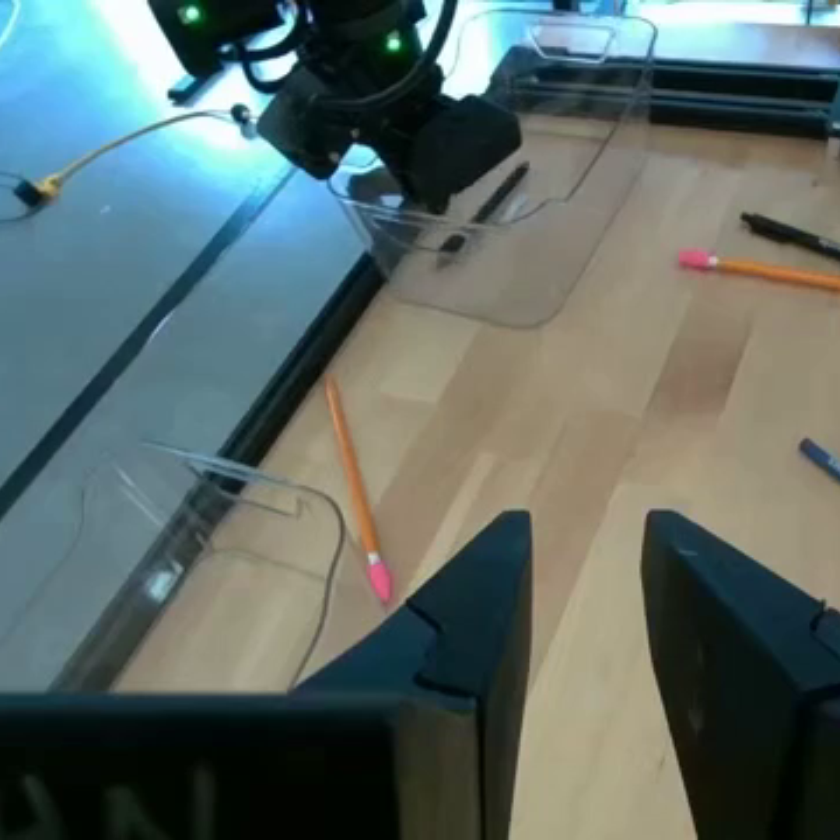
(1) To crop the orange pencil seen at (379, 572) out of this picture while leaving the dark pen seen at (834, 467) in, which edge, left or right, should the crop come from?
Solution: left
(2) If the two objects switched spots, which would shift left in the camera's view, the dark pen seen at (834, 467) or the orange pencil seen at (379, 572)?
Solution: the dark pen
